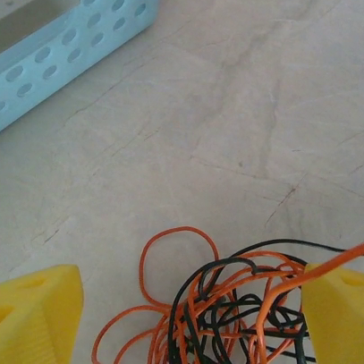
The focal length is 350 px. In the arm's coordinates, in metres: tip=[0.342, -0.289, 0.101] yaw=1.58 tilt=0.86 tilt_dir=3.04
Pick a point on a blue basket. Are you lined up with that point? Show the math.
Blue basket: pixel (88, 34)
Where the gripper would land if it went straight down: (169, 289)
Gap right in the picture ≈ -0.044 m
Gap up in the picture ≈ 0.114 m
Picture right, in the arm's axes = (cos(yaw), sin(yaw)) = (cos(1.58), sin(1.58)) = (-0.009, 1.000)
Picture up, in the arm's axes = (-sin(yaw), cos(yaw)) = (-1.000, -0.009)
Move = gap right × picture right + gap up × picture up = -0.044 × (-0.009, 1.000) + 0.114 × (-1.000, -0.009) = (-0.114, -0.045) m
Goal = tip + move = (0.342, -0.289) + (-0.114, -0.045) = (0.228, -0.334) m
Distance to move = √((-0.114)² + (-0.045)²) = 0.123 m
Lined up (within 0.02 m)? 0.123 ≥ 0.02, so no
